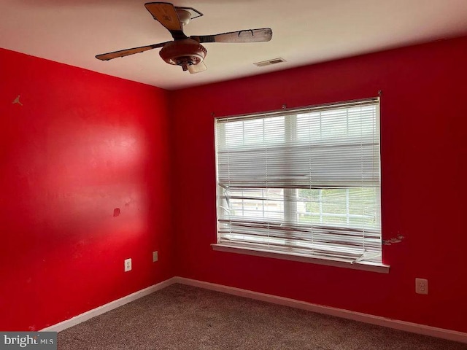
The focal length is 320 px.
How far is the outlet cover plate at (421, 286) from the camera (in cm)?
255.1
